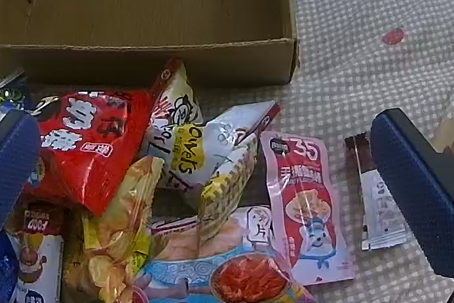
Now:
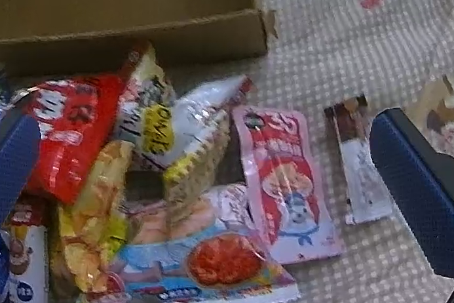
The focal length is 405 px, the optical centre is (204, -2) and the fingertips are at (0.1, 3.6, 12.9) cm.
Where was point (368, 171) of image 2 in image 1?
[386, 201]
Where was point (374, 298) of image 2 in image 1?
out of view
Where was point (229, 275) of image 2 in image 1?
[254, 294]
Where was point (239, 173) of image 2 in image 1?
[264, 196]
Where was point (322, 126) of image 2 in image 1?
[342, 156]
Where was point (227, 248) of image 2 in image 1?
[253, 268]
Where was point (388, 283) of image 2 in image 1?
out of view
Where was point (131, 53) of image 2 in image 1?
[163, 71]
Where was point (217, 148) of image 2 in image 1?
[246, 170]
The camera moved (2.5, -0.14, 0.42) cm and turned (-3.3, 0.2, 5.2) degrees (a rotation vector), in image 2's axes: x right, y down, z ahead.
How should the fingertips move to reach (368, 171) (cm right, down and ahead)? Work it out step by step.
In image 1: (386, 201)
Lens distortion: too large to triangulate
Estimated depth ≈ 23.0 cm
Right of the camera ≈ 10.7 cm
Down from the camera ≈ 11.3 cm
From the fingertips = (right, down, depth) − fingertips = (10.7, 11.3, 23.0) − (0.1, 3.6, 12.9) = (10.6, 7.7, 10.1) cm
If I closed now, would that point be between the fingertips? no
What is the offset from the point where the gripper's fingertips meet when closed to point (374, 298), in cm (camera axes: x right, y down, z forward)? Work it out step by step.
In image 1: out of view, so can't triangulate
Estimated depth ≈ 17.1 cm
Right of the camera ≈ 9.9 cm
Down from the camera ≈ 17.5 cm
From the fingertips = (right, down, depth) − fingertips = (9.9, 17.5, 17.1) − (0.1, 3.6, 12.9) = (9.8, 13.9, 4.2) cm
If I closed now, would that point be between the fingertips? no
